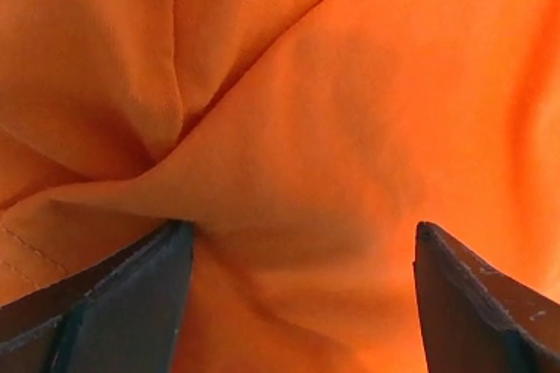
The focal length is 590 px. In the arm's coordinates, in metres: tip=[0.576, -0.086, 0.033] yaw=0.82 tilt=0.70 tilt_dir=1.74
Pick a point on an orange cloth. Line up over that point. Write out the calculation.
Orange cloth: pixel (302, 26)
Where the gripper would land: (298, 232)
Gap right in the picture ≈ 0.002 m
Gap up in the picture ≈ 0.050 m
Picture right, in the arm's axes = (cos(yaw), sin(yaw)) = (cos(0.82), sin(0.82)) = (0.682, 0.731)
Picture up, in the arm's axes = (-sin(yaw), cos(yaw)) = (-0.731, 0.682)
Move = gap right · picture right + gap up · picture up = 0.002 · (0.682, 0.731) + 0.050 · (-0.731, 0.682) = (-0.035, 0.036) m
Target = tip + move = (0.576, -0.086) + (-0.035, 0.036) = (0.541, -0.050) m
Distance to move = √((-0.035)² + 0.036²) = 0.050 m
Lined up to begin with (within 0.02 m)? 0.050 ≥ 0.02, so no
